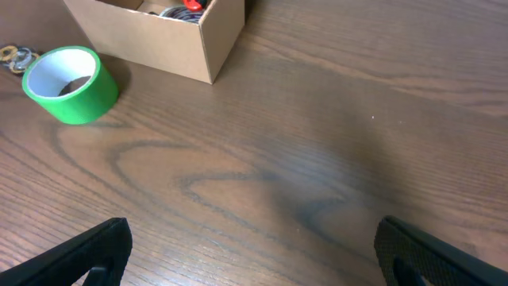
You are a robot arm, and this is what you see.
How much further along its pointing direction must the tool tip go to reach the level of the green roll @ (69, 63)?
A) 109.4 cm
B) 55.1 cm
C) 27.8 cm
C)
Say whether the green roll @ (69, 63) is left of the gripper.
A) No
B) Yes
B)
